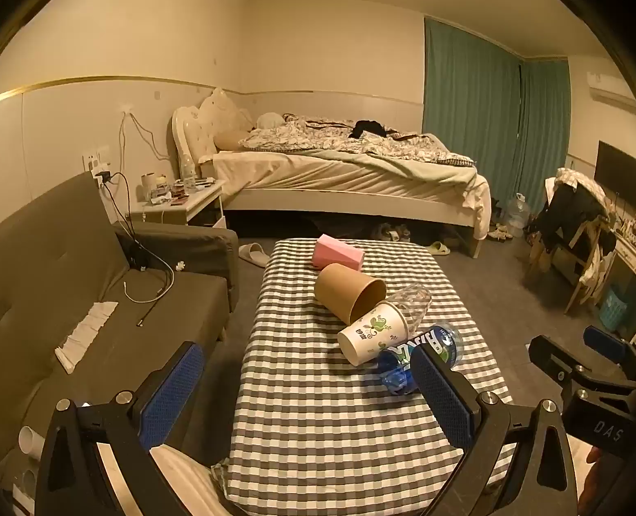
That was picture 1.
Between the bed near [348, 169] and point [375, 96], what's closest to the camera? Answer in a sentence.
In this photo, of the bed near [348, 169] and point [375, 96], the one closer to the camera is the bed near [348, 169].
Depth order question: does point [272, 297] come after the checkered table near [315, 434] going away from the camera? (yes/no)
Yes
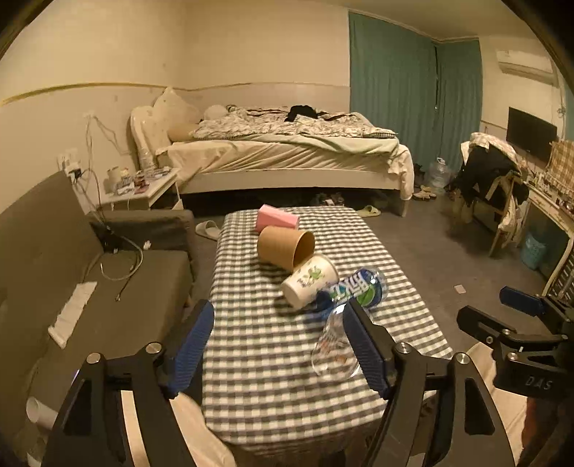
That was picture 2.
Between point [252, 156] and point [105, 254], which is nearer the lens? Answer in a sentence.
Of point [105, 254] and point [252, 156], nearest the camera position is point [105, 254].
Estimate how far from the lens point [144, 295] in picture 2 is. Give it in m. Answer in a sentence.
Point [144, 295] in picture 2 sits 0.62 metres from the camera.
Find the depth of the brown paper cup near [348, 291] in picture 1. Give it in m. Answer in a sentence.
The brown paper cup near [348, 291] in picture 1 is at a depth of 0.36 metres.
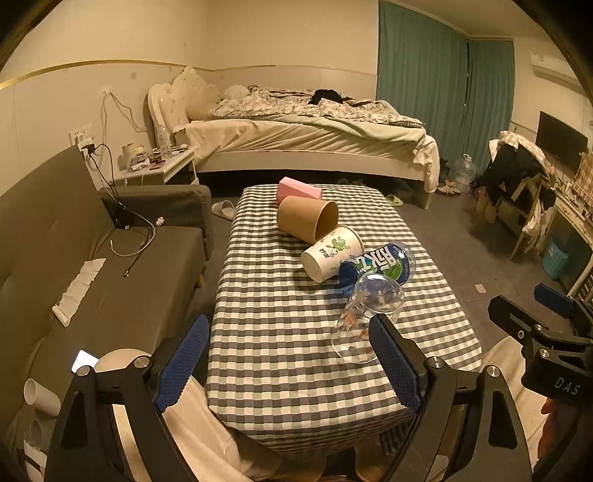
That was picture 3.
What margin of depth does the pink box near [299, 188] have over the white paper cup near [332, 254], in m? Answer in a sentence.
The difference in camera distance, the pink box near [299, 188] minus the white paper cup near [332, 254], is 0.17 metres.
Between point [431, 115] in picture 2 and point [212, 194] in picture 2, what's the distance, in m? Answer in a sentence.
The segment joining point [431, 115] in picture 2 and point [212, 194] in picture 2 has a length of 3.49 metres.
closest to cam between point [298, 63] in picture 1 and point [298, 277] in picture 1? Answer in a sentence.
Of point [298, 63] in picture 1 and point [298, 277] in picture 1, the lower depth value goes to point [298, 277] in picture 1.
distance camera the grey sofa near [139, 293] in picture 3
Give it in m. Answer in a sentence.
The distance from the camera to the grey sofa near [139, 293] in picture 3 is 0.57 metres.
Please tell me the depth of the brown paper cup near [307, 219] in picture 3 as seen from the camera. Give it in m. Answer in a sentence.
The camera sees the brown paper cup near [307, 219] in picture 3 at a depth of 0.37 metres.
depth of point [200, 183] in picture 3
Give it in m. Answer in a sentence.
Point [200, 183] in picture 3 is at a depth of 1.65 metres.
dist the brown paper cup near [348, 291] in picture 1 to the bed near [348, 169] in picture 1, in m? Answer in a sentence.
As the crow flies, the brown paper cup near [348, 291] in picture 1 to the bed near [348, 169] in picture 1 is 1.21 metres.
